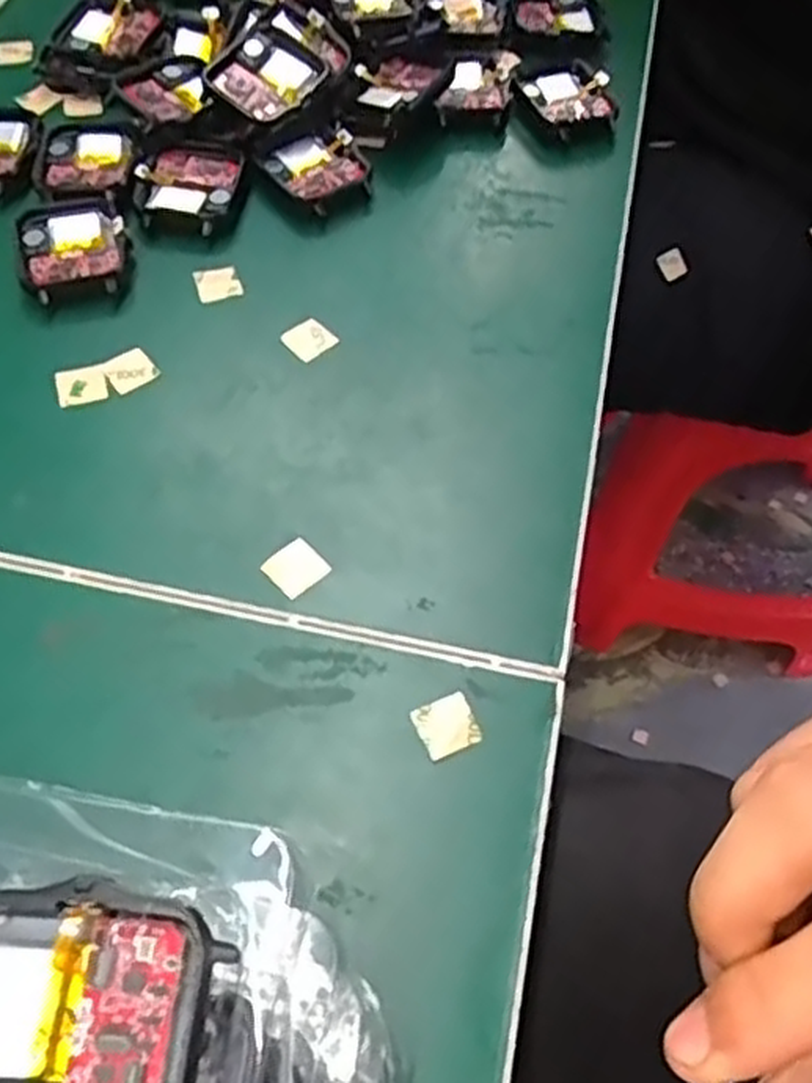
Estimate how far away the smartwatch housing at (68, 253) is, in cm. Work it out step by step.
Edge pixels: (18, 255), (133, 255)
Actual size: about 4.1 cm
Apparent size = 133 - 18 = 115 px
Focal length: about 900 px
Distance = focal length * actual size / apparent size = 900 * 4.1 / 115 = 32.1 cm
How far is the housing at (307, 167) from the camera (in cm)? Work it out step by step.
Edge pixels: (279, 190), (363, 154)
Actual size: about 3.6 cm
Apparent size = sqrt((363 - 279)^2 + (190 - 154)^2) = 91 px
Distance = focal length * actual size / apparent size = 900 * 3.6 / 91 = 35.6 cm
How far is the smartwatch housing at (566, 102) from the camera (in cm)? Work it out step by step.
Edge pixels: (517, 100), (610, 77)
Actual size: about 4.1 cm
Apparent size = sqrt((610 - 517)^2 + (100 - 77)^2) = 96 px
Distance = focal length * actual size / apparent size = 900 * 4.1 / 96 = 38.4 cm
